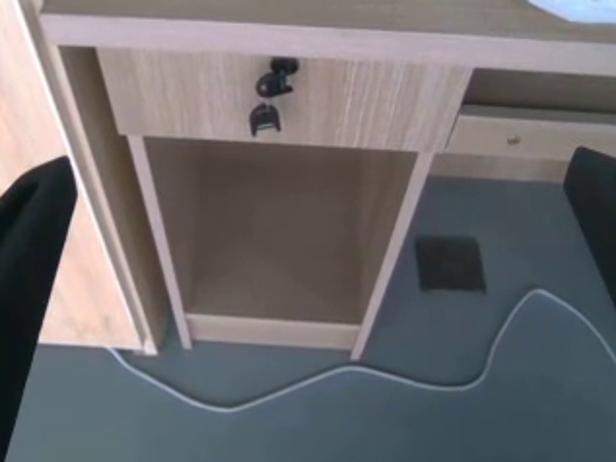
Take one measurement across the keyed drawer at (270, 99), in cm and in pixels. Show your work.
True span ≈ 27.2 cm
Edges: (109, 91), (456, 110)
Apparent span = √((456 − 109)² + (110 − 91)²) = 348 px
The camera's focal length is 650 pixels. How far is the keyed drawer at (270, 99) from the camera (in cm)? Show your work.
Depth = focal length × true span / apparent span = 650 × 27.2 / 348 = 50.8 cm
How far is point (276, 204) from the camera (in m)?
1.029
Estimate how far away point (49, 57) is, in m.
0.467
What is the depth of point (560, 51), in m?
0.430
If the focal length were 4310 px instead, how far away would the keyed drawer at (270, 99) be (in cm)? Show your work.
Depth = focal length × true span / apparent span = 4310 × 27.2 / 348 = 336.9 cm
